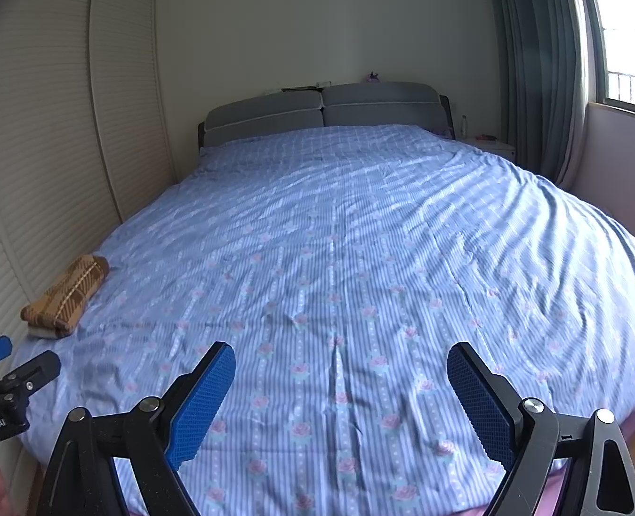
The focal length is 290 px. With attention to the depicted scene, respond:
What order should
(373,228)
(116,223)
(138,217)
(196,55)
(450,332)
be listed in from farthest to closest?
(196,55)
(116,223)
(138,217)
(373,228)
(450,332)

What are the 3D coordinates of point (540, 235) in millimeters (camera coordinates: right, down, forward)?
(491, -52, 504)

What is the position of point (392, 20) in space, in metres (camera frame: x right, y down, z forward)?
(0.550, -1.916, 1.694)

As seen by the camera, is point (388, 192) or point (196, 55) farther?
point (196, 55)

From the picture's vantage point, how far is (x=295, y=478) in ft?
0.786

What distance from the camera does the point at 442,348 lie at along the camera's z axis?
1.149ft

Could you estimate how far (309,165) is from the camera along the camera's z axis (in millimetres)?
1184

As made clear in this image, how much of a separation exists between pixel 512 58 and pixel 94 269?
273.3 cm

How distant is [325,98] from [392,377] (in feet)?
6.699

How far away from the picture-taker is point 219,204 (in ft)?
2.998

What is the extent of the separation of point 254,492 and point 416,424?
0.629 feet

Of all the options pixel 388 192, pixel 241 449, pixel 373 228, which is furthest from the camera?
pixel 388 192

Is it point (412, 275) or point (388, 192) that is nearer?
point (412, 275)

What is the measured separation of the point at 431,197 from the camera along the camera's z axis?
2.391ft

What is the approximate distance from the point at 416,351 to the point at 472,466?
172 mm

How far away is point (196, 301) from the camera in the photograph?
0.496 metres

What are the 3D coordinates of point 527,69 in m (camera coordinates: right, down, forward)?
(1.474, -1.383, 1.338)

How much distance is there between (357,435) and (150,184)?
2.304 metres

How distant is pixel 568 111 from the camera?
3.559 ft

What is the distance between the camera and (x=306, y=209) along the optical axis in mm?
737

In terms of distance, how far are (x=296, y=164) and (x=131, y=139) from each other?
143.3cm

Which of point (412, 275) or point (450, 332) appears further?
point (412, 275)

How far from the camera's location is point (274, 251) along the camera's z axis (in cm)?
59.2
